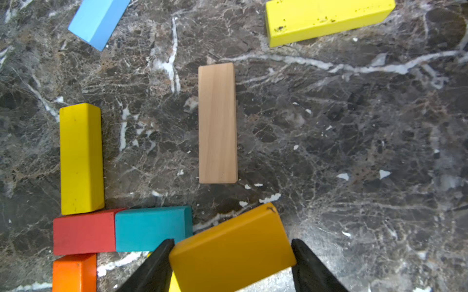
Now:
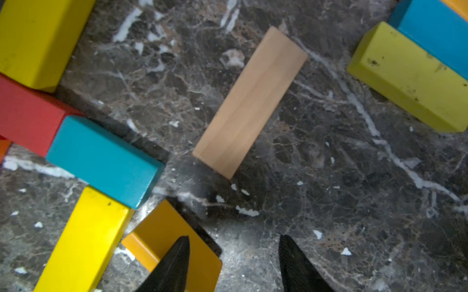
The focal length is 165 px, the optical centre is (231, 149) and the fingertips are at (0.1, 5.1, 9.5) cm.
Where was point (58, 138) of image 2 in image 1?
[117, 232]
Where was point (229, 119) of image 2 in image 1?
[209, 142]
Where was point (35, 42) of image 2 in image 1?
[82, 183]
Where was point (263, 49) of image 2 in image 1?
[202, 83]
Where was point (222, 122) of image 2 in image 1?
[206, 147]
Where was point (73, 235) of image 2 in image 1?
out of view
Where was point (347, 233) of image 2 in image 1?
[370, 157]
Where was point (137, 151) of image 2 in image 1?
[167, 208]
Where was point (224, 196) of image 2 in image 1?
[245, 198]
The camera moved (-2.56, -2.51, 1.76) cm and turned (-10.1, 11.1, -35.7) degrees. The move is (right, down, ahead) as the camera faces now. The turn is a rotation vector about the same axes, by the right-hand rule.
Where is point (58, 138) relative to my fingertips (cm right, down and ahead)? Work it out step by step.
Same point in image 1: (117, 232)
Lens distortion: small, but non-square pixels can throw off triangulation
Estimated depth ~ 9.7 cm
Right of the camera = (x - centre x) * depth / focal length = (58 - 231) * 9.7 / 165 = -10.2 cm
Down from the camera = (y - centre y) * depth / focal length = (138 - 149) * 9.7 / 165 = -0.6 cm
From the fingertips = (right, down, depth) - fingertips = (-10.2, -0.6, 9.7) - (0.1, 5.1, 9.5) = (-10.3, -5.7, 0.2) cm
Is that point where the fingertips would close? no
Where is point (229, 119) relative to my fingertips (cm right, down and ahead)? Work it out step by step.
Same point in image 1: (209, 142)
Lens distortion: small
With the camera's turn undone = (209, 142) rotated by (10.1, -11.1, 35.7) degrees = (194, 91)
Shift in x = 194 - 229 = -35 px
Pixels from centre = 194 - 231 = -37 px
Depth = (focal length * move right - pixels from centre * move ahead) / shift = (165 * (-2.56) - (-37) * 1.76) / (-35) = (-422.4 - (-65.12)) / (-35) = -357.28 / (-35) = 10.2 cm
Right of the camera ~ -0.1 cm
Down from the camera ~ -1.7 cm
From the fingertips = (right, down, depth) - fingertips = (-0.1, -1.7, 10.2) - (0.1, 5.1, 9.5) = (-0.2, -6.8, 0.7) cm
Is that point where the fingertips would close? no
